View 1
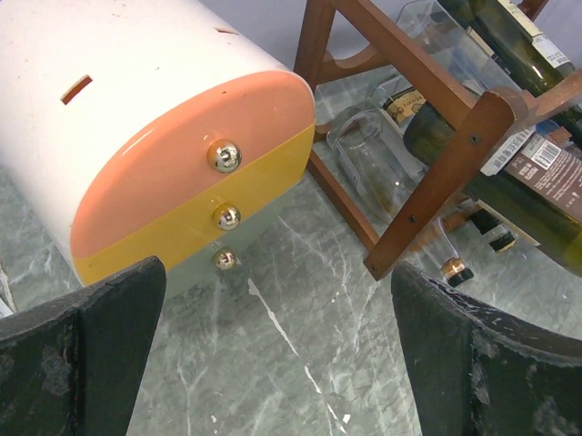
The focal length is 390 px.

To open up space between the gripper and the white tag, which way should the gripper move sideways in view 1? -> left
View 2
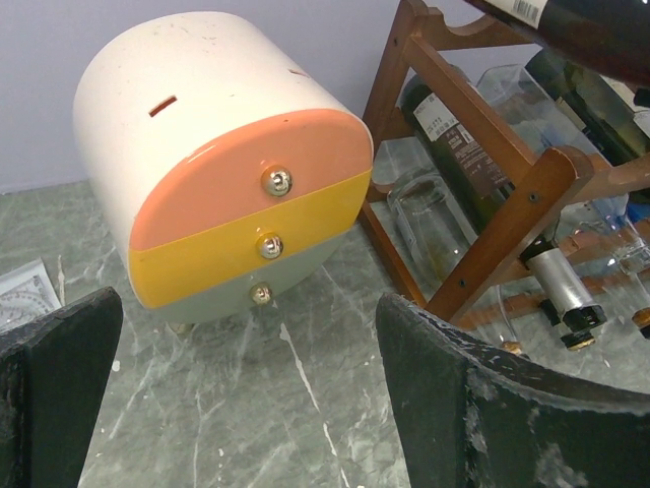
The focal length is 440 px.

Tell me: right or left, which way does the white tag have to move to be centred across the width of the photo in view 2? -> left
